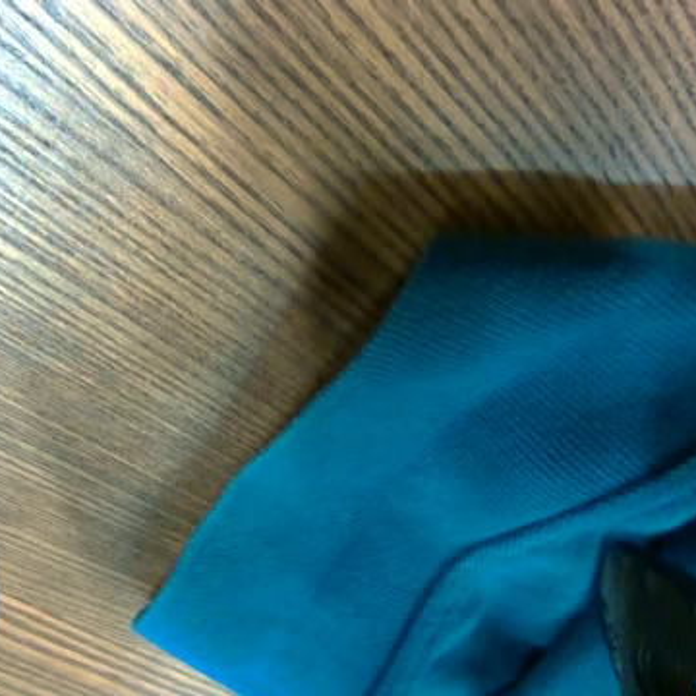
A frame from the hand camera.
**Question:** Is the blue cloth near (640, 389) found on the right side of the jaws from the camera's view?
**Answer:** Yes.

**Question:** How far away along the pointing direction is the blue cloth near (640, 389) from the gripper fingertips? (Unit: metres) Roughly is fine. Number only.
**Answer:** 0.03

